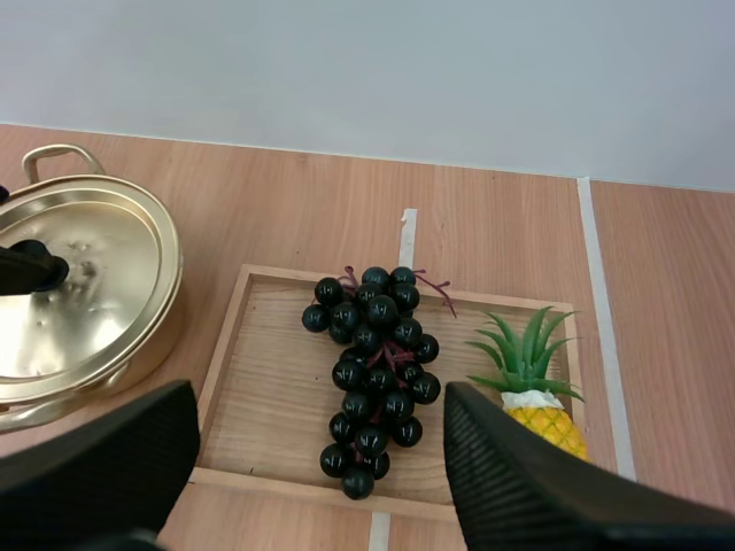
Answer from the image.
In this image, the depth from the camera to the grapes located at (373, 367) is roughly 292 mm.
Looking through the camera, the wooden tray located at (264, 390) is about 321 mm away.
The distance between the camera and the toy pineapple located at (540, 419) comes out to 259 mm.
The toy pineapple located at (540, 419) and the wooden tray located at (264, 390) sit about 186 mm from each other.
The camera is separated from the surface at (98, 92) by 412 mm.
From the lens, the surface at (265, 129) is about 427 mm away.
